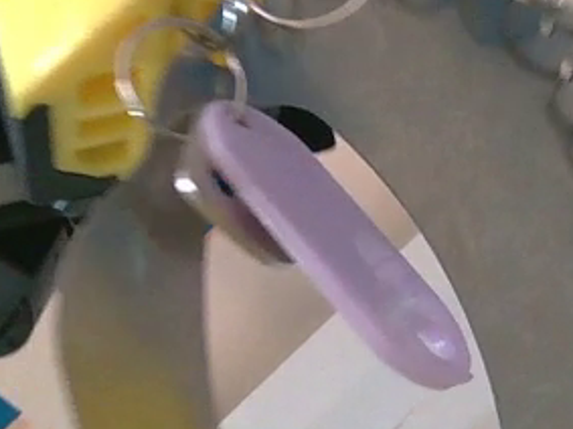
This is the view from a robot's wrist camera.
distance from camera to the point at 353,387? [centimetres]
Around 67.7 centimetres.
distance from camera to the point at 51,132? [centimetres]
Around 13.5 centimetres.
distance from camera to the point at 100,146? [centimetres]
Around 14.4 centimetres.
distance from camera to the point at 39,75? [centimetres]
Around 12.1 centimetres.
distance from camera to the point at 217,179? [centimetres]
Around 10.4 centimetres.
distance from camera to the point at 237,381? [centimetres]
Around 84.8 centimetres.
